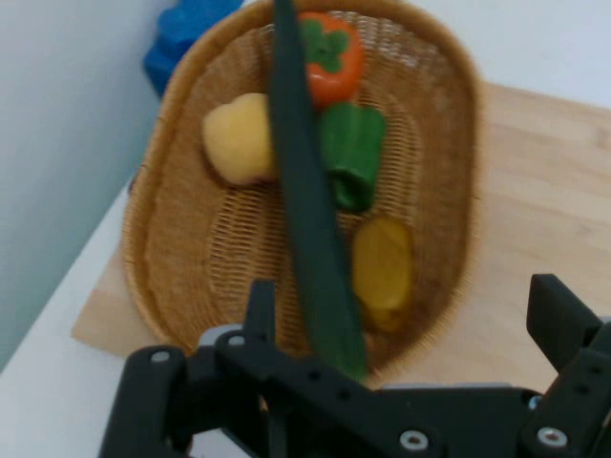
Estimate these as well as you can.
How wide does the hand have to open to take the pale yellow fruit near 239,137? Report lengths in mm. 56 millimetres
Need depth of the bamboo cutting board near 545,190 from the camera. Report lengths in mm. 505 millimetres
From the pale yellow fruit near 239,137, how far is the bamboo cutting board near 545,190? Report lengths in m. 0.268 metres
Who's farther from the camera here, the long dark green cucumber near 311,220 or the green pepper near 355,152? the green pepper
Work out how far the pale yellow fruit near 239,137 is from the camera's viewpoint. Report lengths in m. 0.463 metres
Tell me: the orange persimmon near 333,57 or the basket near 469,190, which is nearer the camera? the basket
